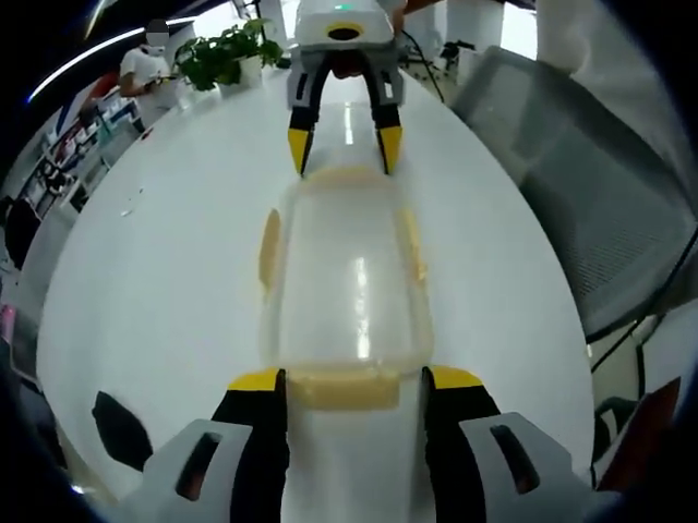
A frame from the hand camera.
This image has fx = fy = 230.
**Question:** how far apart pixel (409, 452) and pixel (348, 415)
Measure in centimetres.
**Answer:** 4.7 centimetres

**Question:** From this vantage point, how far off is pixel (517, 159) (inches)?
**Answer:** 9.8 inches

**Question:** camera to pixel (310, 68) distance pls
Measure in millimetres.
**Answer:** 150 millimetres

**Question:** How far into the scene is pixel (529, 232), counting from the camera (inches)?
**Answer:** 7.3 inches

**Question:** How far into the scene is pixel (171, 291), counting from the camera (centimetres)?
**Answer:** 17.0 centimetres

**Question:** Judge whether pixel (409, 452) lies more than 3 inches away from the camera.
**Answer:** yes

